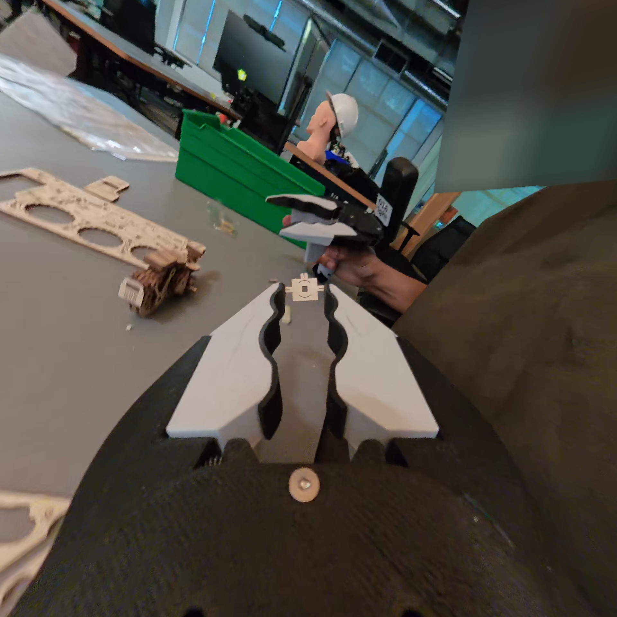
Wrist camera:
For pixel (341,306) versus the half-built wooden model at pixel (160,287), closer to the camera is pixel (341,306).
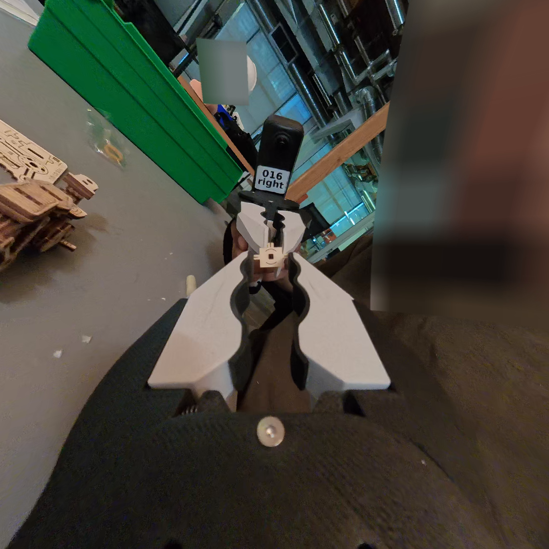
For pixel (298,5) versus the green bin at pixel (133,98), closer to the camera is the green bin at pixel (133,98).
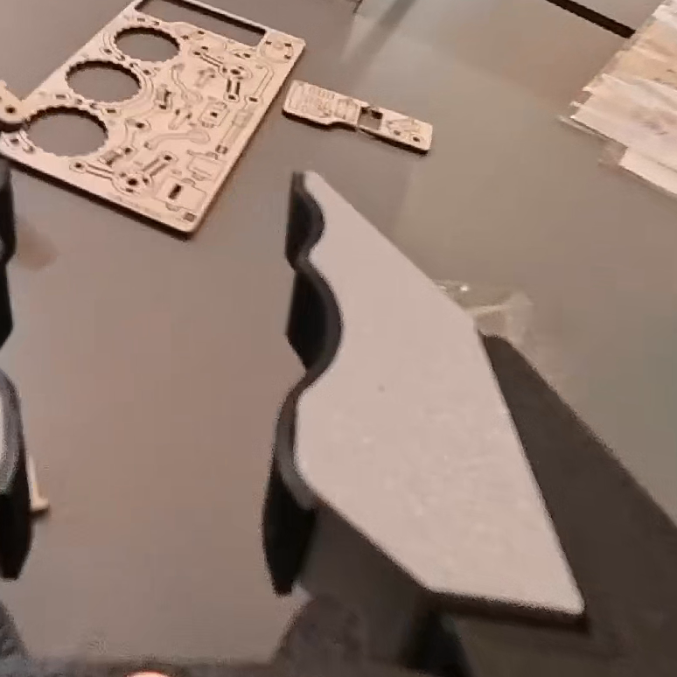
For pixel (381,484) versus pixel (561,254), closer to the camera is pixel (381,484).
